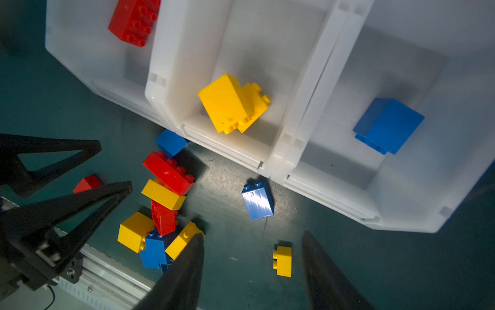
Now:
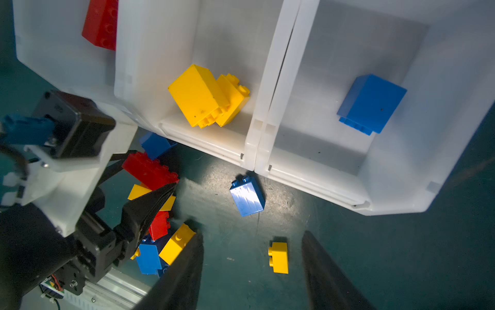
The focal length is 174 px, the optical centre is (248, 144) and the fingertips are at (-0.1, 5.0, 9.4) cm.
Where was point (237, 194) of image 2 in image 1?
[249, 197]
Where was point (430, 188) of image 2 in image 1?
[442, 212]
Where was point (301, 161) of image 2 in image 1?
[315, 172]
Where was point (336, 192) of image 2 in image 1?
[348, 205]
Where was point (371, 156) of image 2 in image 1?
[382, 174]
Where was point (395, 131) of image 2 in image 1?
[410, 154]
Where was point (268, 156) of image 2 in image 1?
[292, 168]
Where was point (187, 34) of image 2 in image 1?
[215, 40]
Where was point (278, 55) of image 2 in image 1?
[315, 73]
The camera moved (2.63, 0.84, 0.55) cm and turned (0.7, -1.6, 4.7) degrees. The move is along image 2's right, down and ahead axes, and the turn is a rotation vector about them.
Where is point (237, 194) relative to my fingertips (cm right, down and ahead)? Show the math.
Same point in image 1: (249, 197)
Lens distortion: small
With the camera's turn undone = (249, 197) rotated by (-0.7, 1.6, -4.7) degrees = (258, 199)
Shift in x = 258 - 237 = 21 px
Pixels from centre = 258 - 248 = 10 px
Depth = (focal length * move right - pixels from centre * move ahead) / shift = (174 * 2.63 - 10 * 0.55) / 21 = (457.62 - 5.5) / 21 = 452.12 / 21 = 21.5 cm
Right of the camera ~ -1.3 cm
Down from the camera ~ 5.8 cm
From the fingertips = (right, down, depth) - fingertips = (-1.3, 5.8, 21.5) - (-0.1, 5.0, 9.4) = (-1.2, 0.8, 12.1) cm
Between the fingers? no
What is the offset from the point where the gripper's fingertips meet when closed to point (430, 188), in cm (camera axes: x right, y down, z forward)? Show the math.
Same point in image 1: (442, 212)
Lens distortion: small
With the camera's turn undone = (442, 212) rotated by (-0.7, 1.6, -4.7) degrees = (459, 200)
Shift in x = 459 - 430 = 29 px
Pixels from centre = 459 - 248 = 211 px
Depth = (focal length * move right - pixels from centre * move ahead) / shift = (174 * 2.63 - 211 * 0.55) / 29 = (457.62 - 116.05) / 29 = 341.57 / 29 = 11.8 cm
Right of the camera ~ 12.4 cm
Down from the camera ~ 2.8 cm
From the fingertips = (right, down, depth) - fingertips = (12.4, 2.8, 11.8) - (-0.1, 5.0, 9.4) = (12.5, -2.2, 2.4) cm
Between the fingers? no
